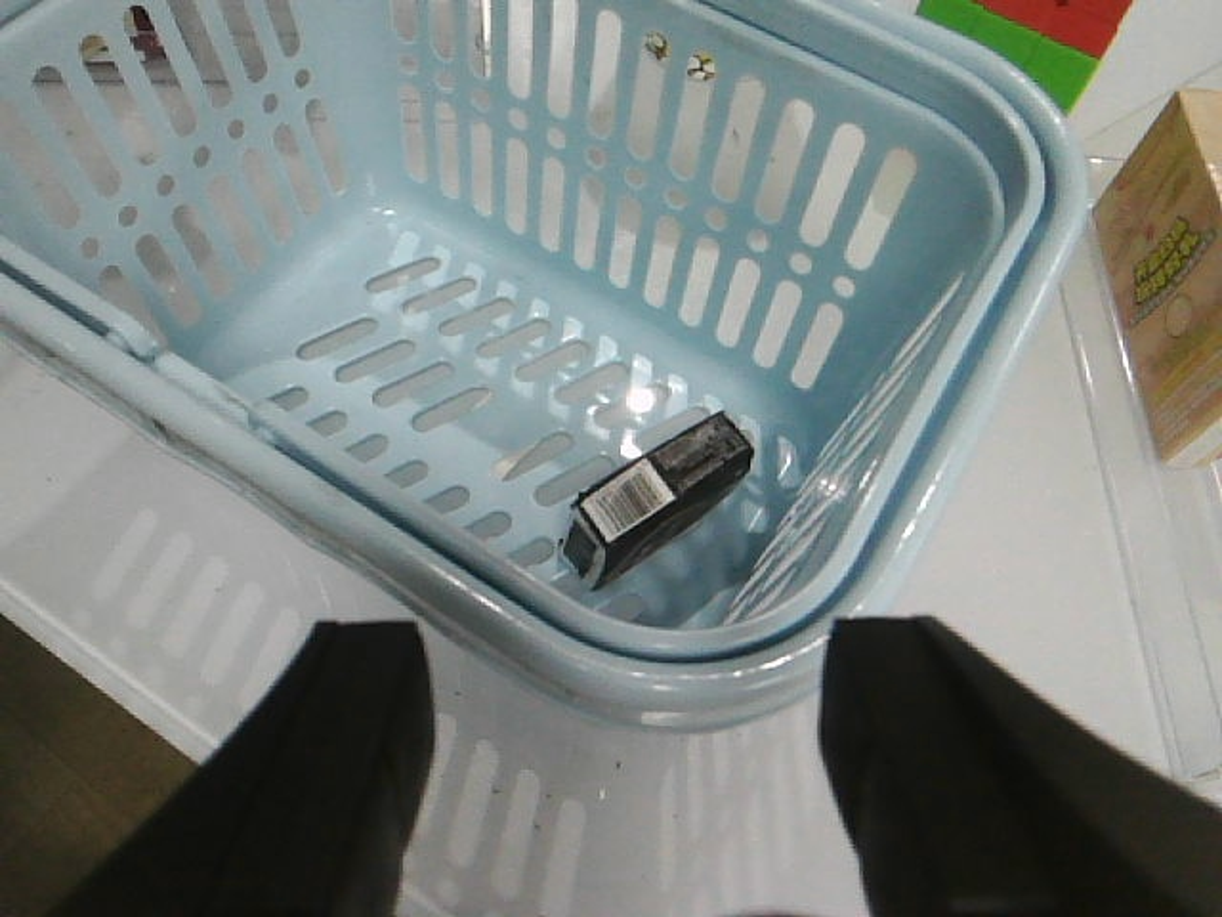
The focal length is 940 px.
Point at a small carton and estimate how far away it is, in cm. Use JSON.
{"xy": [1159, 211], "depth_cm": 44.1}
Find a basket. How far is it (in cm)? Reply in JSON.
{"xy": [413, 262], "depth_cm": 45.7}
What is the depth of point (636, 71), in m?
0.340
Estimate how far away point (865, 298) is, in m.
0.349
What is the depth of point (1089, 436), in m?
0.443
